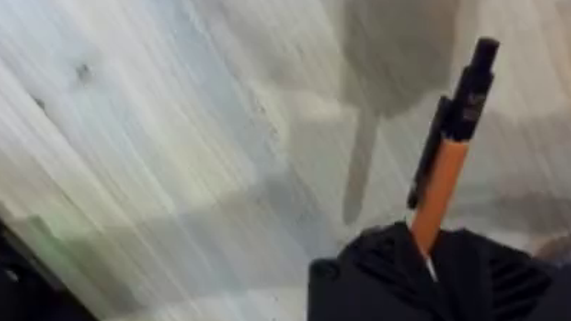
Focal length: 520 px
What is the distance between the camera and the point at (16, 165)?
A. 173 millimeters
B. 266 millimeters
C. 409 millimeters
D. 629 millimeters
B

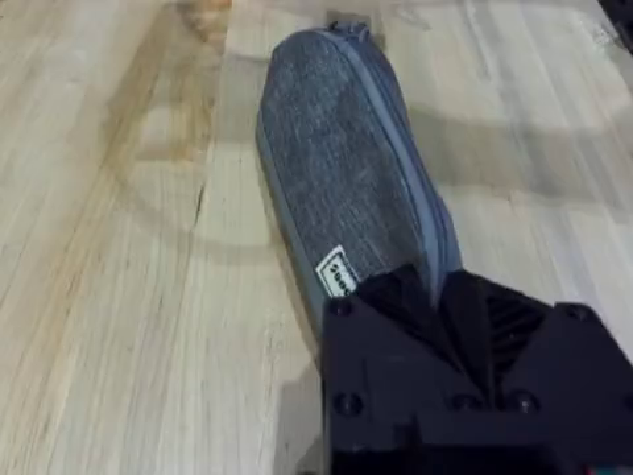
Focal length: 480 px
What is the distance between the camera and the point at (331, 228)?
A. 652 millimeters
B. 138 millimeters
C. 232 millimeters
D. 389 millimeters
C

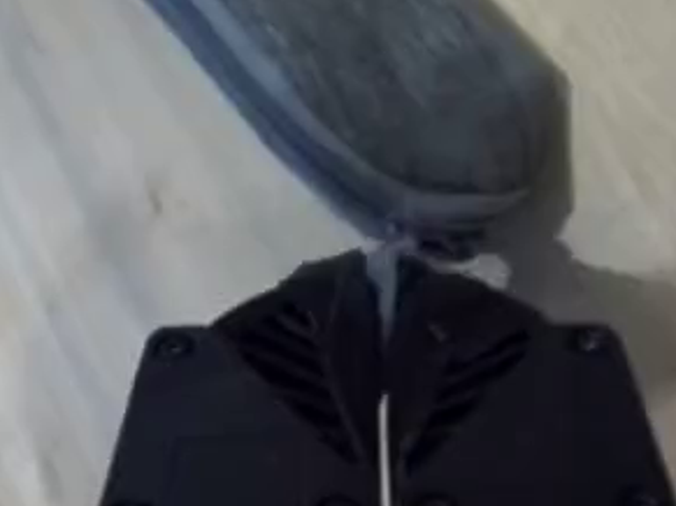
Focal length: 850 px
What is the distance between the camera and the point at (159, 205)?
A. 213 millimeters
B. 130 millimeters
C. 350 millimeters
C

